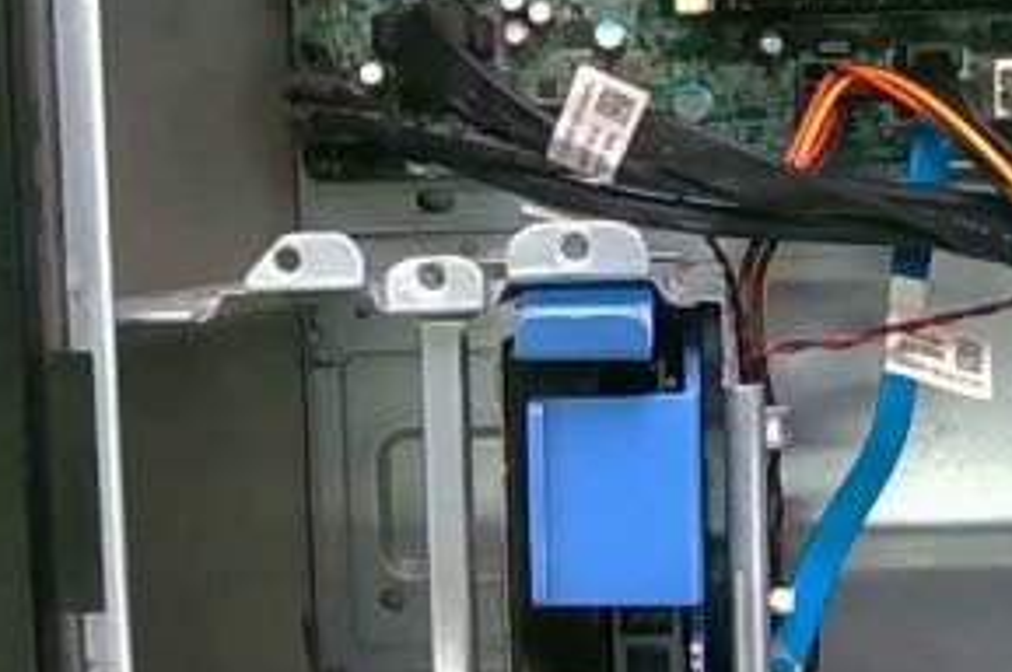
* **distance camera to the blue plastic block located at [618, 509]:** 7in
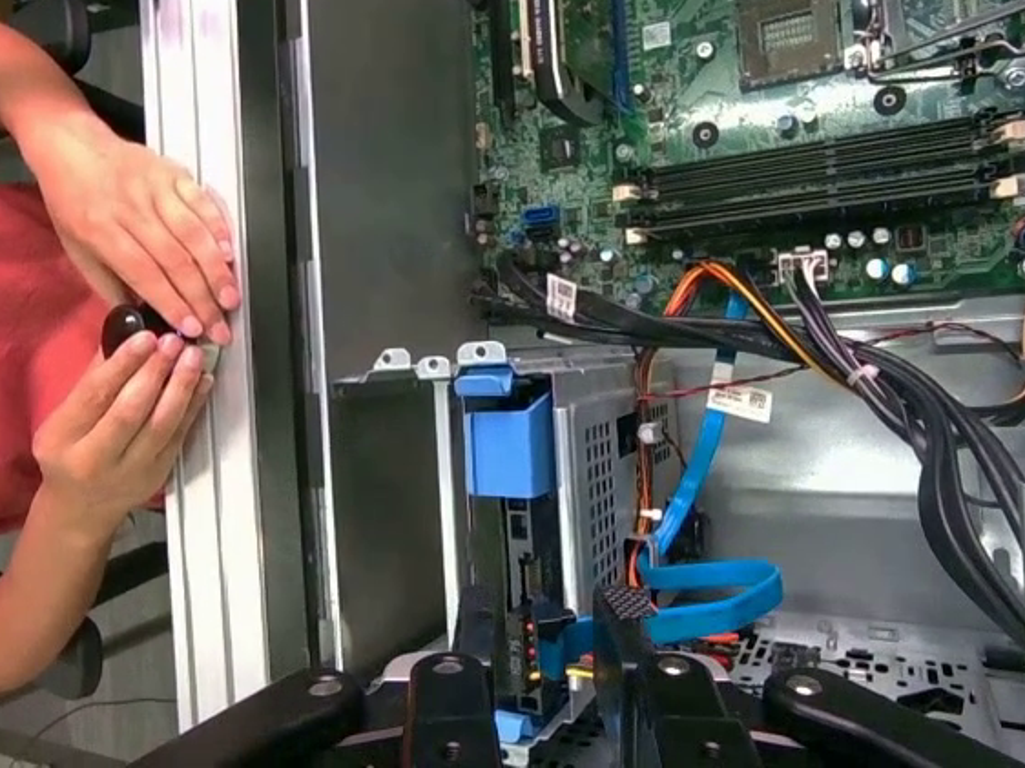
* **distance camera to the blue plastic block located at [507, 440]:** 9in
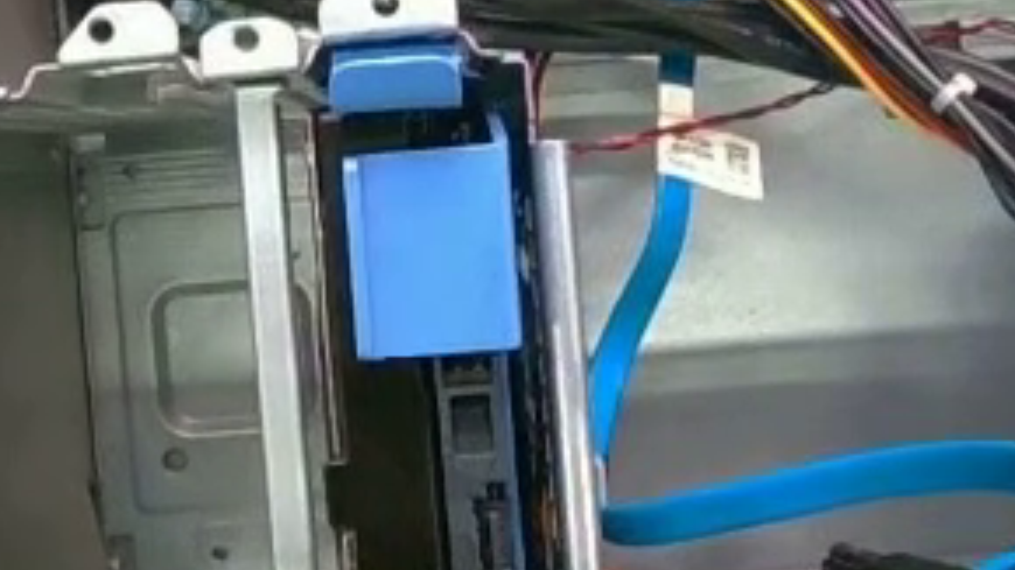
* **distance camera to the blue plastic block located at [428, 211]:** 7in
